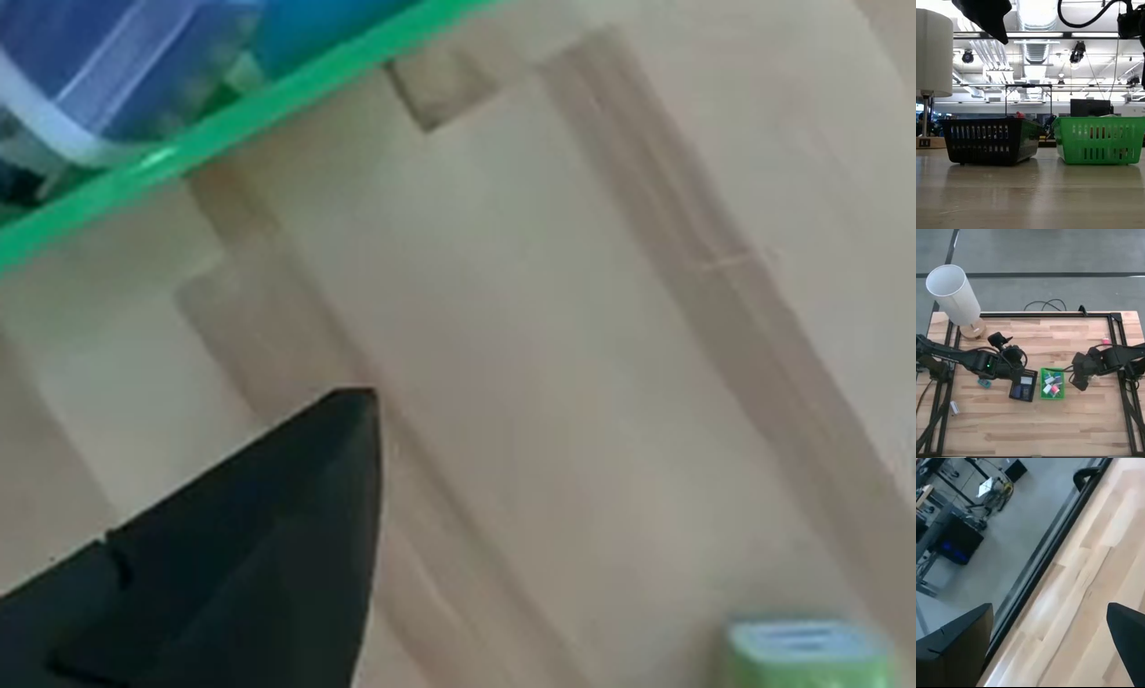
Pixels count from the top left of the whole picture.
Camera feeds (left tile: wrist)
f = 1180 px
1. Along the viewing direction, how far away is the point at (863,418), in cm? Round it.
23 cm or so.
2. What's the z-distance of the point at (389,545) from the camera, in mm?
The depth is 235 mm.
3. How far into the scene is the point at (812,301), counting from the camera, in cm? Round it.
Estimated at 23 cm.
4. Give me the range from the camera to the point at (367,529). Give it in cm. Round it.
It's about 10 cm away.
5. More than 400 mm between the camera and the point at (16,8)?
nope
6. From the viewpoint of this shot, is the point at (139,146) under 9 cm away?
nope
